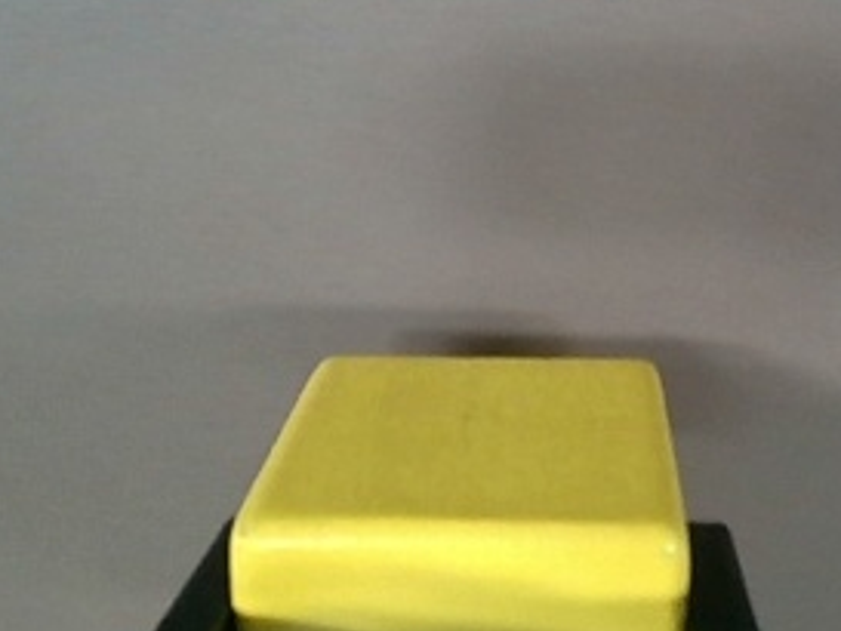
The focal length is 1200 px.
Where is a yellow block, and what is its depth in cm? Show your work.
Position in the image: (463, 564)
Edge pixels: (241, 623), (682, 623)
Size in pixels = 682 - 241 = 441 px
Physical size ≈ 4.7 cm
Depth = focal length · physical size / size in pixels = 1200 · 4.7 / 441 = 12.8 cm
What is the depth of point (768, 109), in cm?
18.8
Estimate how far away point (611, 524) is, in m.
0.125
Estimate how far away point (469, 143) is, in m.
0.192
